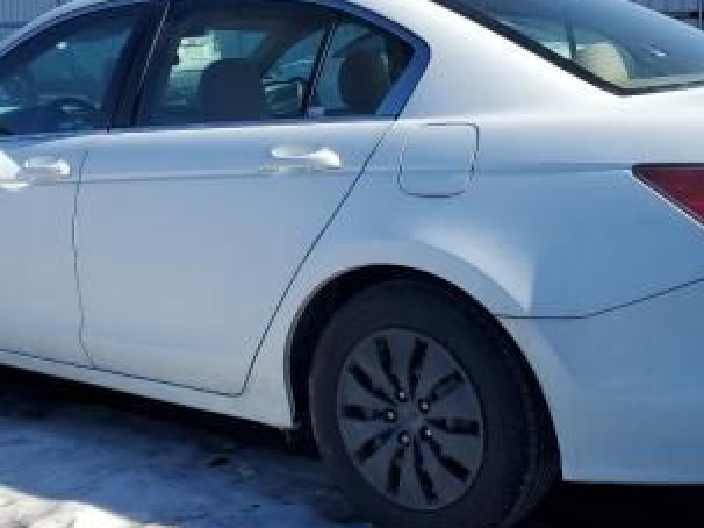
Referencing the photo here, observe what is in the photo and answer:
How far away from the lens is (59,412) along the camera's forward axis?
4702mm

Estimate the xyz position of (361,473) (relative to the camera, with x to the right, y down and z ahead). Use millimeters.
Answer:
(26, 566, 3385)

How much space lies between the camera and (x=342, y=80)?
3.50m

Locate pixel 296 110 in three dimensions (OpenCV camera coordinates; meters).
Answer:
(-0.16, -0.44, 3.56)

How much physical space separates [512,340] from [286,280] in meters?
0.70

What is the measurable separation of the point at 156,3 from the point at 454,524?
196 centimetres

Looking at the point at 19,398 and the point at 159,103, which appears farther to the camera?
the point at 19,398

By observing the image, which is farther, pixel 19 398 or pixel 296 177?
pixel 19 398

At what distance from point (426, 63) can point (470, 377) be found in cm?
85

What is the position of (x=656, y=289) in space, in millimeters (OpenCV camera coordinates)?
(686, 57, 2808)

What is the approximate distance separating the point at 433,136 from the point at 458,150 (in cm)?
10

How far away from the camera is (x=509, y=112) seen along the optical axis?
3117 mm

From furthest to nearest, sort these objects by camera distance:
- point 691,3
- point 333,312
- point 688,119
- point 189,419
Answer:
point 691,3
point 189,419
point 333,312
point 688,119

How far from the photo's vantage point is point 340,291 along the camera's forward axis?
11.1ft

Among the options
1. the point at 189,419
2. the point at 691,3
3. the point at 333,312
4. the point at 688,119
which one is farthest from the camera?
the point at 691,3

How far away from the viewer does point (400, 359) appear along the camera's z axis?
3.23 m

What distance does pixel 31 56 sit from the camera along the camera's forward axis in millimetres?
4420

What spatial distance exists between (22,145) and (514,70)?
1879 mm

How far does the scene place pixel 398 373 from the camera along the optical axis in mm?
3245

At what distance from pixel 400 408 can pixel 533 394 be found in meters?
0.38

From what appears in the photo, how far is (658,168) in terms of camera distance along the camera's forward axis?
2.82 metres

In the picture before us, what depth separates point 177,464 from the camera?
4.07 meters
